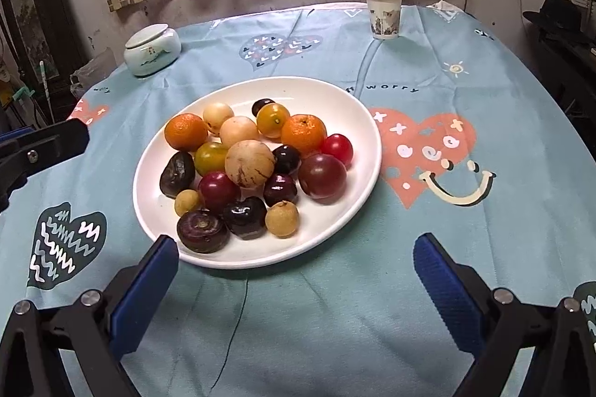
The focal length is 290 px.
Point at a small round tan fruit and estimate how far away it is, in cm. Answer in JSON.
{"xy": [282, 218], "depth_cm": 22.0}
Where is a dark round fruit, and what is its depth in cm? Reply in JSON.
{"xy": [202, 230], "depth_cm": 21.6}
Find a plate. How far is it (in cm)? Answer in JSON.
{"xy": [343, 113], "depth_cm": 31.2}
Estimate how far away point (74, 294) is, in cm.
20.3
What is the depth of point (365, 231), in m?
0.229
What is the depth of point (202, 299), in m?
0.202
